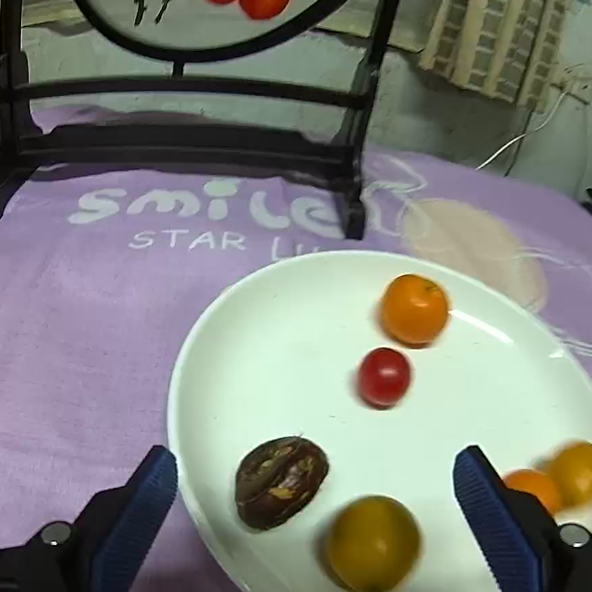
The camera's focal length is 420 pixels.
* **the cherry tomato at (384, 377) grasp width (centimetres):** 2.9
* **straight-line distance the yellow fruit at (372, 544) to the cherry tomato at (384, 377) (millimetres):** 95
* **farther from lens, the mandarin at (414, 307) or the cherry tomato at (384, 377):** mandarin
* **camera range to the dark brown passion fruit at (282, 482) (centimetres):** 15.4
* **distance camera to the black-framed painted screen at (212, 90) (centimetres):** 31.4
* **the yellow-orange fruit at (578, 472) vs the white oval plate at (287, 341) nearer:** yellow-orange fruit
